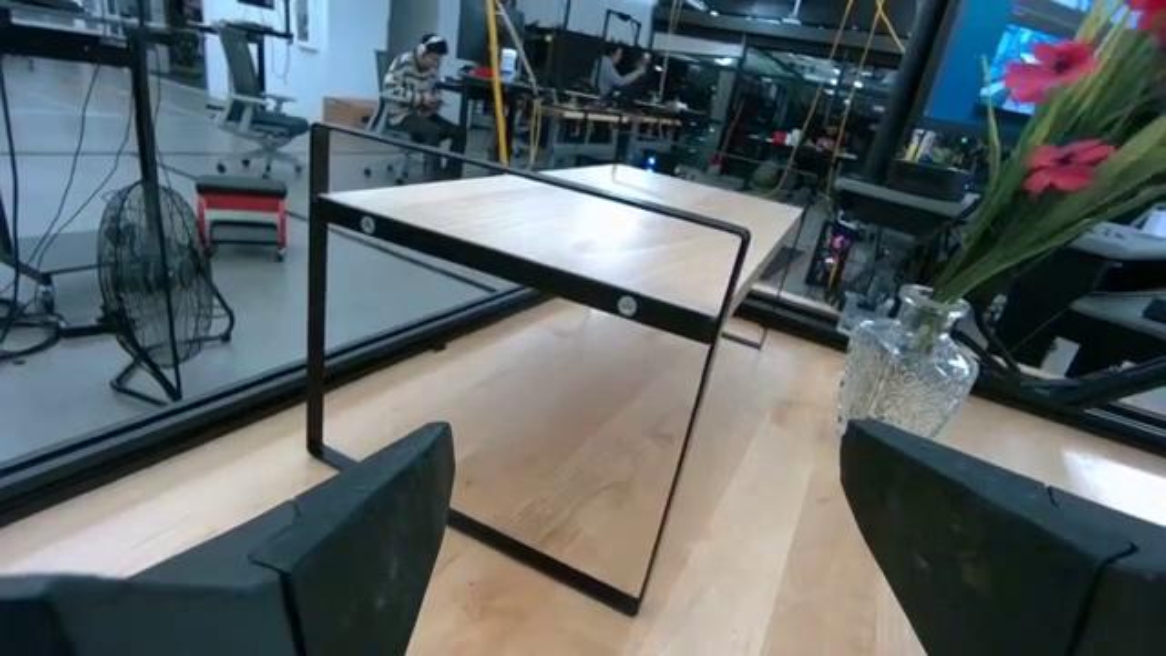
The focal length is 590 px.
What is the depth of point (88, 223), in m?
2.305
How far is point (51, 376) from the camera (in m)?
1.564
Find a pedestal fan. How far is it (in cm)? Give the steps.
Pixel: (159, 292)
Endpoints: (103, 298), (213, 285)
Size in pixels = sqrt((213 - 103)^2 + (298 - 285)^2) = 111 px
Real size ≈ 32.0 cm
Depth = focal length * real size / size in pixels = 590 * 32.0 / 111 = 170.1 cm
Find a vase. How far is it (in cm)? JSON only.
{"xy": [908, 376], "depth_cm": 39.5}
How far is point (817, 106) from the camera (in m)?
3.681
